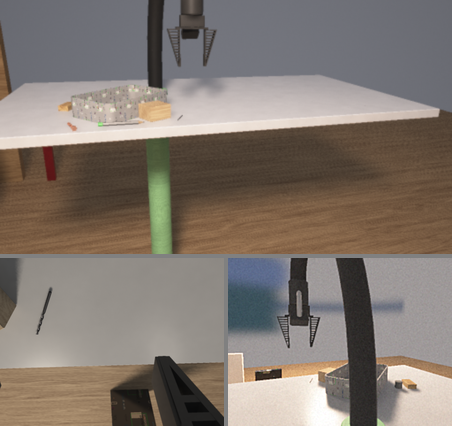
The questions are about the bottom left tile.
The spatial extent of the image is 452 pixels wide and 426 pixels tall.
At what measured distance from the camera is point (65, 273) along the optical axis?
0.233 m

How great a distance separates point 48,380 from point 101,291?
1.439 metres

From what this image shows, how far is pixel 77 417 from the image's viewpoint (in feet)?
6.011

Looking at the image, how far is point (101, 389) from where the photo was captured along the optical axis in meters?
1.672

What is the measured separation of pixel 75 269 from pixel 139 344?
0.363 feet

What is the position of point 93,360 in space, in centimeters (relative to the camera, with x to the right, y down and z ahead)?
(-2.2, 2.2, 29.8)

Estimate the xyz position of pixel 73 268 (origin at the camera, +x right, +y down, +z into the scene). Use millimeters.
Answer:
(-35, -68, 230)

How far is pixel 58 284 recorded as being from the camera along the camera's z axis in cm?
23.8

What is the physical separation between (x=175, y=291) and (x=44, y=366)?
0.172m

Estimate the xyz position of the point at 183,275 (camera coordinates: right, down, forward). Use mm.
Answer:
(68, -63, 240)

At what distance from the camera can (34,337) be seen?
0.900 feet

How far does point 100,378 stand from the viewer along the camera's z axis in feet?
5.271

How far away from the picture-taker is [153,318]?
0.877ft

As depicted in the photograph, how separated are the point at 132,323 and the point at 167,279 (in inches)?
2.28

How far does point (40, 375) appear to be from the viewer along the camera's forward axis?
1.569 m

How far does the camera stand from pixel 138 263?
230 millimetres

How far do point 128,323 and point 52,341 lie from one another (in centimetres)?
8.7
